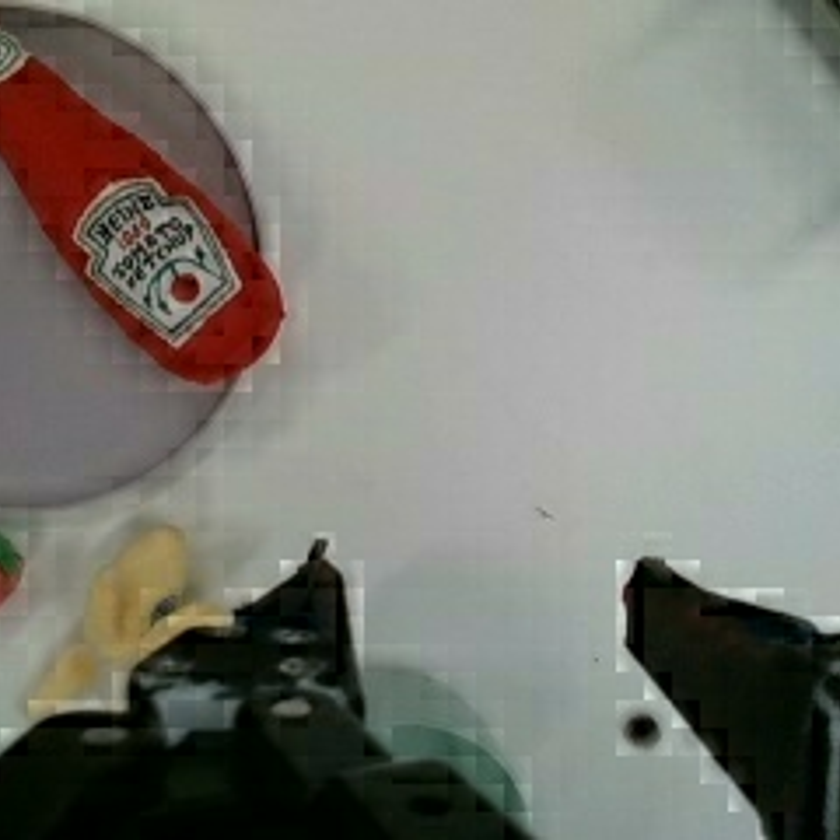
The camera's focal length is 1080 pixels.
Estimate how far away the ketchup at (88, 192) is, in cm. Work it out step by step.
Actual size ≈ 6.2 cm
Opposite edges: (47, 234), (141, 140)
Apparent size = √((141 - 47)² + (234 - 140)²) = 133 px
Depth = focal length × actual size / apparent size = 1080 × 6.2 / 133 = 50.3 cm
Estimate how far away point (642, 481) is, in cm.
55.7
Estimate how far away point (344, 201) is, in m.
0.56
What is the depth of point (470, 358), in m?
0.56
